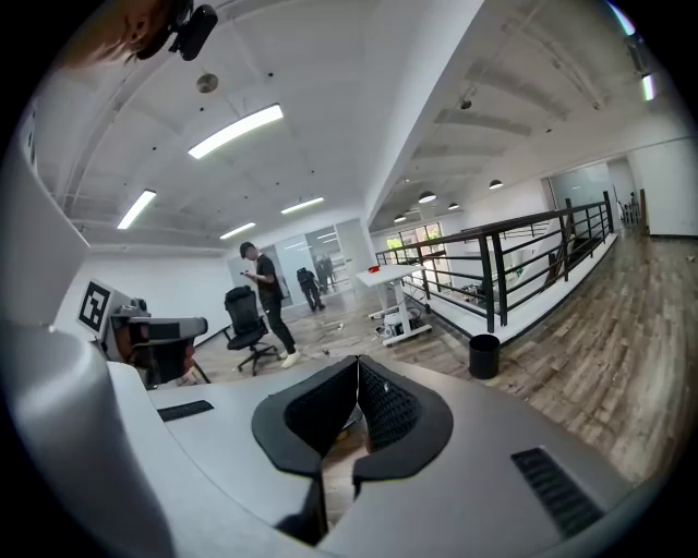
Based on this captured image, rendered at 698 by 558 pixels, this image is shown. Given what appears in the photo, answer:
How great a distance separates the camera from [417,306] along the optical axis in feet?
8.421

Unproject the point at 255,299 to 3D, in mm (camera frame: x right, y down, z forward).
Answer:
(-1528, 313, 2215)

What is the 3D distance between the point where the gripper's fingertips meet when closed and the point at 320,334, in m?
2.674

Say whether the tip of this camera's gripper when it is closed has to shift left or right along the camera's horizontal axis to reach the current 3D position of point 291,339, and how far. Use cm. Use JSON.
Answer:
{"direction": "left", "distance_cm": 85.2}

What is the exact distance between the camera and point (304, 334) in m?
2.734

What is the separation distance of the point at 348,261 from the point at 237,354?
13.674ft

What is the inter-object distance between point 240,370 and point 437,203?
8.882 metres

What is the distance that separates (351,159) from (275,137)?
2113mm

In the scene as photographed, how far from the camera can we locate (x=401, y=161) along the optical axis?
1930 millimetres

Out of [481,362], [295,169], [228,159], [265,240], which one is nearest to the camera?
[481,362]

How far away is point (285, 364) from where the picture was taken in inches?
69.96

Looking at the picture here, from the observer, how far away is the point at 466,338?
139.0cm

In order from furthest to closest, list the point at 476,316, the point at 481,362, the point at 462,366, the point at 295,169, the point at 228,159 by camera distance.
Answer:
1. the point at 295,169
2. the point at 228,159
3. the point at 476,316
4. the point at 462,366
5. the point at 481,362

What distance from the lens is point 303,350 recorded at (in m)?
2.134

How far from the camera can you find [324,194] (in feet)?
16.975

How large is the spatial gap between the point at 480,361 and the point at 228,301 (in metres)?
3.000

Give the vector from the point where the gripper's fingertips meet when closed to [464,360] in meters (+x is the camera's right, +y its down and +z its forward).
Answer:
(0.879, 0.623, 1.030)

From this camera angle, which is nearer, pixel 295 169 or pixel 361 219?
pixel 295 169

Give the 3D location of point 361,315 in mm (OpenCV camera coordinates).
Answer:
(62, 665, 2885)

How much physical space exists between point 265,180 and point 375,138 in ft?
10.065

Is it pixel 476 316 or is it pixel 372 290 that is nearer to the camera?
pixel 476 316

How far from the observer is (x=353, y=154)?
3.659 m

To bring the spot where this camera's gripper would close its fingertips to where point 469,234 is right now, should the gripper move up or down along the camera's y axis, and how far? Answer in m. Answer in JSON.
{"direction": "up", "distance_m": 0.414}

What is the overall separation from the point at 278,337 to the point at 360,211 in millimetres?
4745

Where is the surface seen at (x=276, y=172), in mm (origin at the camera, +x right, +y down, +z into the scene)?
(-2079, -2694, 3517)

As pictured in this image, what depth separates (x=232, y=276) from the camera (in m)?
5.299

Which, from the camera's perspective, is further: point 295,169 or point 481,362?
point 295,169
